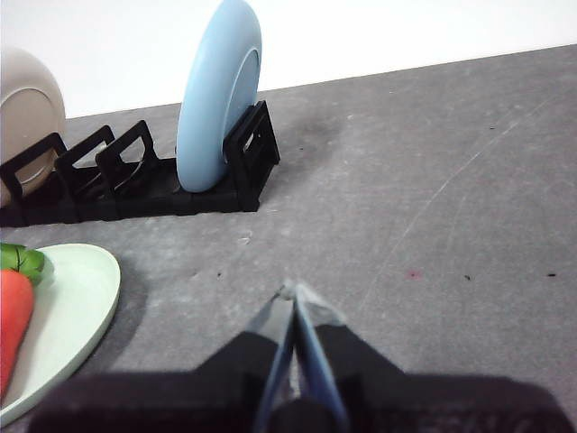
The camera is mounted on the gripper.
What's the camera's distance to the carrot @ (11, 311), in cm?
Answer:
31.5 cm.
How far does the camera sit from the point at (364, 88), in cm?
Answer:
66.9 cm.
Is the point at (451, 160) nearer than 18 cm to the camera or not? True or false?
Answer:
False.
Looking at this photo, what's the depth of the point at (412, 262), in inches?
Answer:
12.2 in.
